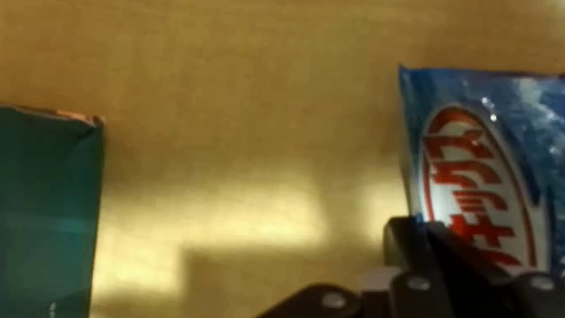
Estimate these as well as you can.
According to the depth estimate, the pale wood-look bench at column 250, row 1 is 20 cm from the camera.
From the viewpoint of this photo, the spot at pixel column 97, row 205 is 21 cm away.
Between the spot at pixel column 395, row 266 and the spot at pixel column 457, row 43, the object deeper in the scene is the spot at pixel column 457, row 43.
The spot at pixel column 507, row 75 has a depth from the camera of 17 cm.
